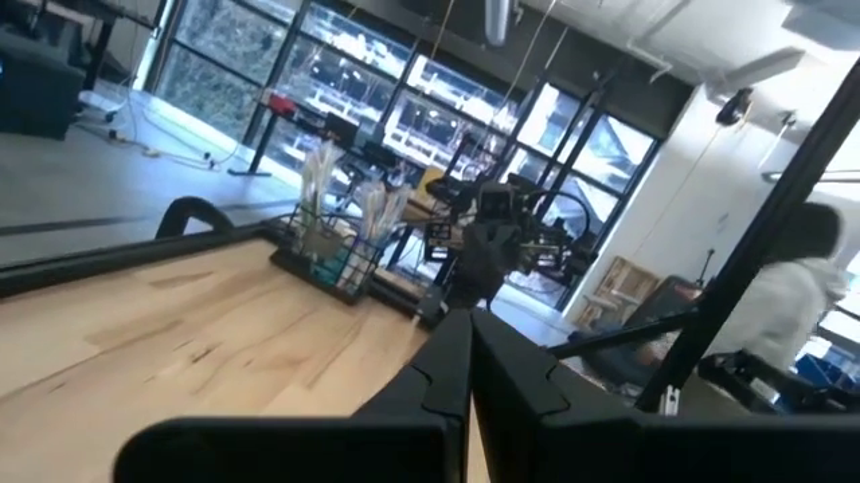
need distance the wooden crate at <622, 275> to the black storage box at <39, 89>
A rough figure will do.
Approximately 4971 mm
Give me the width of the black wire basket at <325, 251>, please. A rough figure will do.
Approximately 151 mm
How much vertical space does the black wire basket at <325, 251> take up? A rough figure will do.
Approximately 101 mm
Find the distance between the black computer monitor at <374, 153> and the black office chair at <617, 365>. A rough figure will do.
Approximately 3116 mm
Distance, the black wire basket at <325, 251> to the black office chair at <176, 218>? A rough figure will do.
Approximately 227 mm
